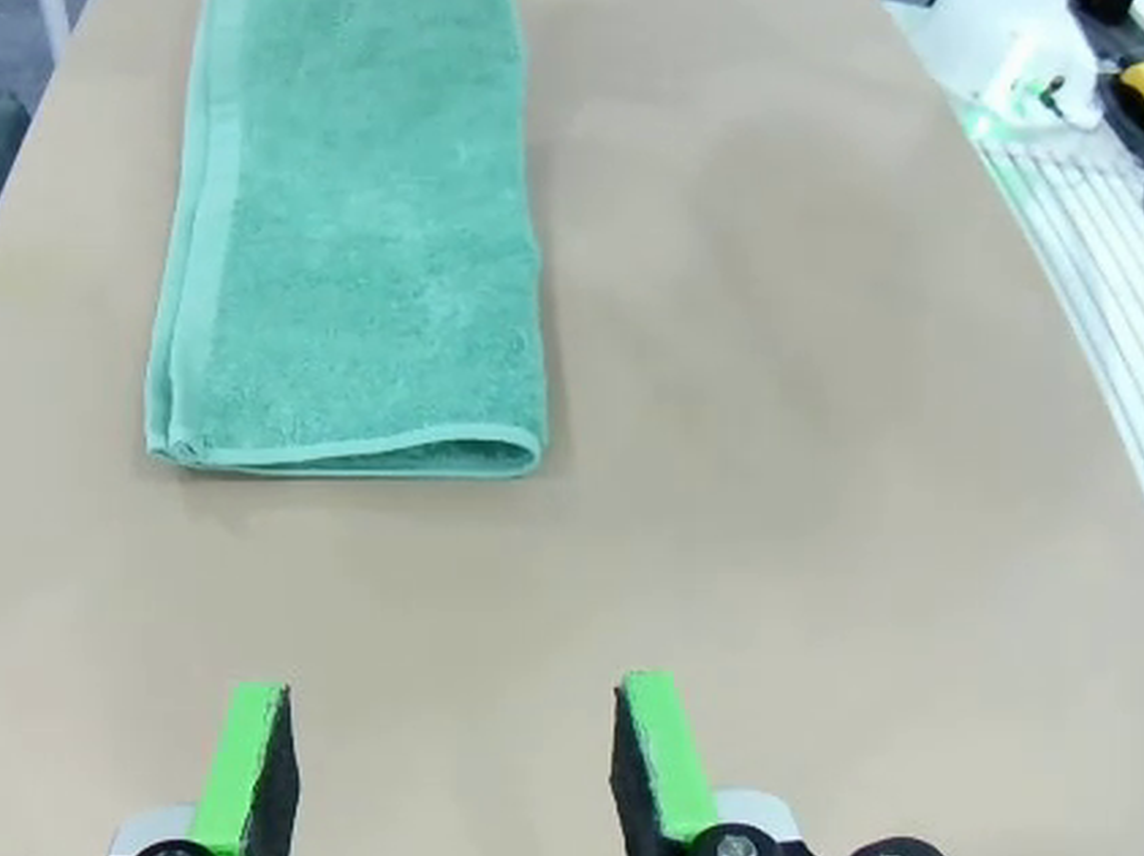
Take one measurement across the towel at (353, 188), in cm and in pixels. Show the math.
Physical span ≈ 18.1 cm
Edge pixels: (177, 188), (525, 188)
Span in the image = 525 − 177 = 348 px
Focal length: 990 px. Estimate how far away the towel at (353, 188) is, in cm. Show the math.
Distance = focal length × physical span / span in the image = 990 × 18.1 / 348 = 51.5 cm
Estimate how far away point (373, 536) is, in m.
0.391
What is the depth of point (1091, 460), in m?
0.428
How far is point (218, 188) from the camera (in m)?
0.486
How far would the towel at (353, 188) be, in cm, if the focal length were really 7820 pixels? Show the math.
Distance = focal length × physical span / span in the image = 7820 × 18.1 / 348 = 406.7 cm
